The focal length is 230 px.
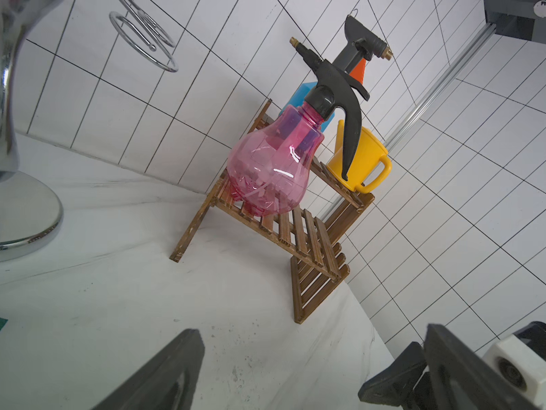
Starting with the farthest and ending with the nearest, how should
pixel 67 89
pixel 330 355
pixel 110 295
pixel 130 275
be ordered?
pixel 330 355
pixel 67 89
pixel 130 275
pixel 110 295

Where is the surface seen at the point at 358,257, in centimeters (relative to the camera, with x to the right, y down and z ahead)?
(33.2, 18.7, 84.0)

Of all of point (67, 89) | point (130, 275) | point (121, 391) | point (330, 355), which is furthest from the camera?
point (330, 355)

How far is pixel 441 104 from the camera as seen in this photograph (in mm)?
737

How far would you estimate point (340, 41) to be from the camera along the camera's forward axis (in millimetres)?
556

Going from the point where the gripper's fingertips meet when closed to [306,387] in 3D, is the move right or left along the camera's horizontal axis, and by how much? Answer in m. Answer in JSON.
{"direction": "right", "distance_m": 0.048}

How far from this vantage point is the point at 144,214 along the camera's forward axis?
463mm

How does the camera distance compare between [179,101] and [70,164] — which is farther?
[179,101]

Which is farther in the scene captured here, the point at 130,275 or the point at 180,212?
the point at 180,212

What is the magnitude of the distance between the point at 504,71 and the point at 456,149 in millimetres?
252

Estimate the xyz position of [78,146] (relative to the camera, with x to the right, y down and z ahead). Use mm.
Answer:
(-363, -105, 489)

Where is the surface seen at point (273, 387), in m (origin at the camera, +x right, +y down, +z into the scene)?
(0.004, 0.271, 0.367)

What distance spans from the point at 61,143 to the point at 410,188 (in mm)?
912

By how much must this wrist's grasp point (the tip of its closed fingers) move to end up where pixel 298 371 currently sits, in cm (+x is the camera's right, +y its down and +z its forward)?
(3.5, 23.3, 32.0)

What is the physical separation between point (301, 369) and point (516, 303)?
567 mm

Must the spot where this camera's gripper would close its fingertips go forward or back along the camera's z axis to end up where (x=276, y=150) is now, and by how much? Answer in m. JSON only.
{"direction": "forward", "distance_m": 0.267}

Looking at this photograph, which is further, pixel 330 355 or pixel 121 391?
pixel 330 355

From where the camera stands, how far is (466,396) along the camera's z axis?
60 millimetres

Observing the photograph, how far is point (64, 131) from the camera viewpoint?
465 mm

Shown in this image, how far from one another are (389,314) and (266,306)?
484 millimetres

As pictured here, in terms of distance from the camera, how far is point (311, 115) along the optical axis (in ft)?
1.16

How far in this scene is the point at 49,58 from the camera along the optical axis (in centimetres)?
39.6

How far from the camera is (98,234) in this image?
1.248 ft

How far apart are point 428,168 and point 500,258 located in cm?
32.0

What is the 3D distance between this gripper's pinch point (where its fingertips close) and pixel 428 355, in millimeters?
48

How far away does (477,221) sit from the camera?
0.59m

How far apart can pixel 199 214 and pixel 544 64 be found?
3.209 feet
